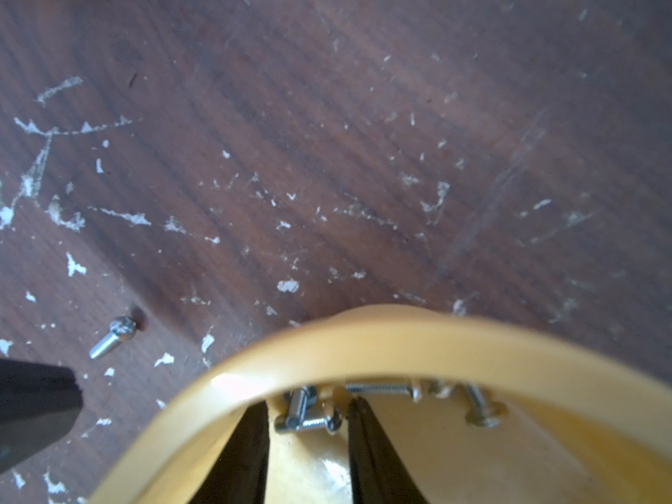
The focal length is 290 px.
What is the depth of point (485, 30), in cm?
8.6
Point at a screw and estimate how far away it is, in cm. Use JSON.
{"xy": [486, 412], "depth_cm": 8.6}
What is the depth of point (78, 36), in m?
0.119
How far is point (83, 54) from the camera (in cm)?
11.9
